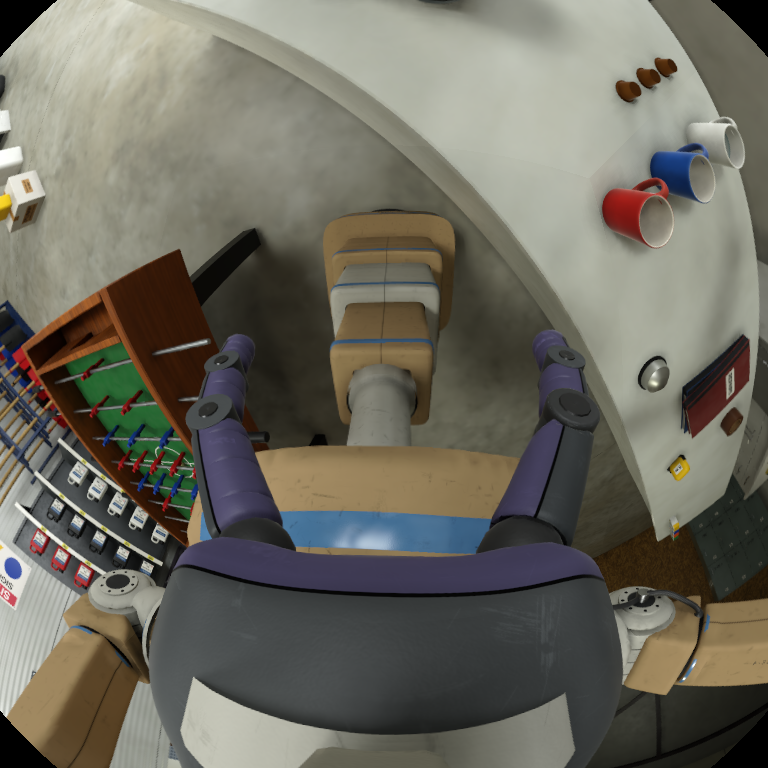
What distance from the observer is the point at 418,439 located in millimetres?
1960

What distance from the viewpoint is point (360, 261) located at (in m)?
0.832

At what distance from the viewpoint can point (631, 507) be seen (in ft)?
8.933

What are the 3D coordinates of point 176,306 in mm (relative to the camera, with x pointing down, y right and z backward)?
(-219, -587, -702)

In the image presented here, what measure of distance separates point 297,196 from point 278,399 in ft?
3.854

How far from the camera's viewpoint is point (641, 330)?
447 mm

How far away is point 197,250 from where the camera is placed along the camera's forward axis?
1.237 metres

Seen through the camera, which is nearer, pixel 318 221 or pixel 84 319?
pixel 84 319

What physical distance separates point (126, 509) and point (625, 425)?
11.818ft

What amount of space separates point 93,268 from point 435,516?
2334 millimetres

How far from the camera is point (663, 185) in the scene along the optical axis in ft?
0.742

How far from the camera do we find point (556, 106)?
24.8 centimetres

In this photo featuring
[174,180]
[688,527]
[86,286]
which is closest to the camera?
[174,180]

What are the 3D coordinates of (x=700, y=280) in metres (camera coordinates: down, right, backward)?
(-0.216, 0.661, -0.358)

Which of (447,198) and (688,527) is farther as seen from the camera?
(688,527)

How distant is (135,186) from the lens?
3.208 feet

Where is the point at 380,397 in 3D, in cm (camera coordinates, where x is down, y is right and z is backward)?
(2.1, -0.5, -46.9)

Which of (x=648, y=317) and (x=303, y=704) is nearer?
(x=303, y=704)

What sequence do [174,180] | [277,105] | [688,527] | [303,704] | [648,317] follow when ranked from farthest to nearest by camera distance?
[688,527] → [174,180] → [277,105] → [648,317] → [303,704]

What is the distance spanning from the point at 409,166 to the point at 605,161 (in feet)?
3.140

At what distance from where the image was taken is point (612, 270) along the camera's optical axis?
388 millimetres

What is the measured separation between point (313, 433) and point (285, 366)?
0.538 meters

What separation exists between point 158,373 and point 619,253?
3.357 ft
